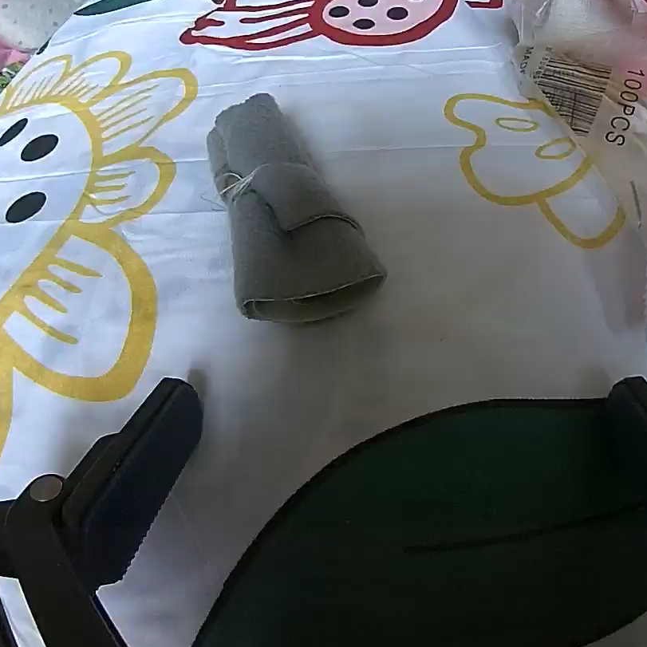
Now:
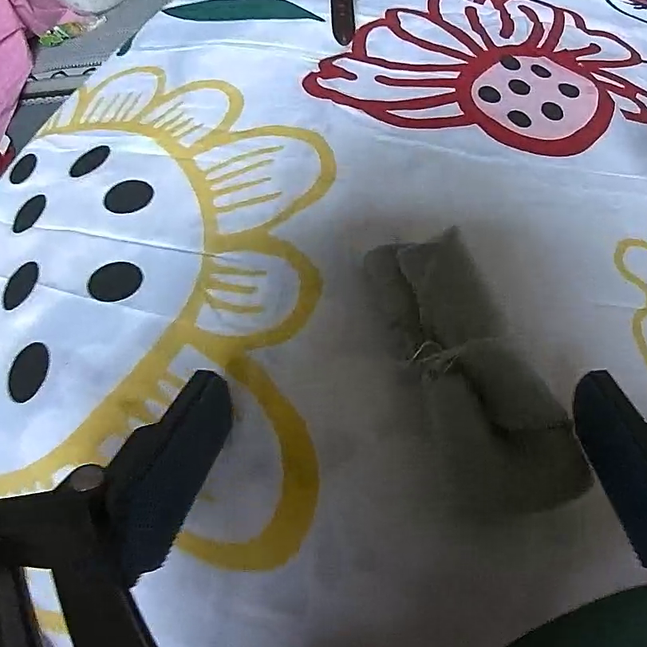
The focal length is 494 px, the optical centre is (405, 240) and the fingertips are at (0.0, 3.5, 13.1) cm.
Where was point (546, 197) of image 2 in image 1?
[382, 76]
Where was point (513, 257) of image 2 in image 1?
[347, 125]
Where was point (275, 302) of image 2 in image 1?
[139, 190]
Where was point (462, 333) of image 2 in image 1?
[258, 162]
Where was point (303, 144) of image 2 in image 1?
[174, 79]
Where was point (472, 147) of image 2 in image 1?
[317, 52]
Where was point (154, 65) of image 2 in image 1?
[64, 54]
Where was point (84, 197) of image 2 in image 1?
[7, 157]
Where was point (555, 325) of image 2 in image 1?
[377, 168]
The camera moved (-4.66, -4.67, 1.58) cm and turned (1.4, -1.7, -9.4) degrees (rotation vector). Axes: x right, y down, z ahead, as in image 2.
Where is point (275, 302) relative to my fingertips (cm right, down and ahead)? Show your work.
Match in image 1: (139, 190)
Lens distortion: too large to triangulate
Estimated depth ≈ 14.2 cm
Right of the camera ≈ -3.9 cm
Down from the camera ≈ 1.8 cm
Offset = (right, down, depth) - fingertips = (-3.9, 1.8, 14.2) - (0.0, 3.5, 13.1) = (-3.9, -1.7, 1.1) cm
Is that point where the fingertips would close? no
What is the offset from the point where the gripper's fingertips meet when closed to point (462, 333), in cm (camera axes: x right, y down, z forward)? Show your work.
Match in image 1: (258, 162)
Lens distortion: small
With the camera's turn undone = (258, 162) rotated by (-1.4, 1.7, 9.4) degrees = (288, 153)
Parallax in y = 153 - 333 = -180 px
Pixels from centre = 153 - 240 = -87 px
Depth = (focal length * move down - pixels from centre * move ahead) / parallax = (494 * (-4.67) - (-87) * 1.58) / (-180) = (-2306.98 - (-137.46)) / (-180) = -2169.52 / (-180) = 12.1 cm
Right of the camera = (x - centre x) * depth / focal length = (462 - 405) * 12.1 / 494 = 1.4 cm
Down from the camera = (y - centre y) * depth / focal length = (333 - 240) * 12.1 / 494 = 2.3 cm
Offset = (right, down, depth) - fingertips = (1.4, 2.3, 12.1) - (0.0, 3.5, 13.1) = (1.4, -1.2, -1.0) cm
Is that point where the fingertips would close? maybe
